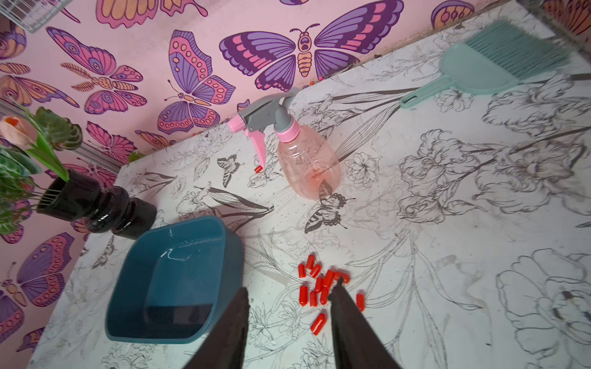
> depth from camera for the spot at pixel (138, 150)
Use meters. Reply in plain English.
The distance between the lens and the spot at pixel (138, 150) is 0.740 m.
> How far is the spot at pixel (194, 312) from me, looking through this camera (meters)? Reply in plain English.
The spot at pixel (194, 312) is at a depth of 0.350 m.
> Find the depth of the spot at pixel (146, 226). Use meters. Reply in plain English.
The spot at pixel (146, 226) appears at a camera distance of 0.511 m.
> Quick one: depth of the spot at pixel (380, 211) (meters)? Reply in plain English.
The spot at pixel (380, 211) has a depth from the camera of 0.296 m.
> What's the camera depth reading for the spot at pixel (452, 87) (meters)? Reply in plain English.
The camera sees the spot at pixel (452, 87) at a depth of 0.331 m.
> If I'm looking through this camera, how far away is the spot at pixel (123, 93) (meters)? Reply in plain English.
The spot at pixel (123, 93) appears at a camera distance of 0.557 m.
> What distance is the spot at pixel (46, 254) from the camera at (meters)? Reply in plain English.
From the look of it, the spot at pixel (46, 254) is 0.599 m from the camera.
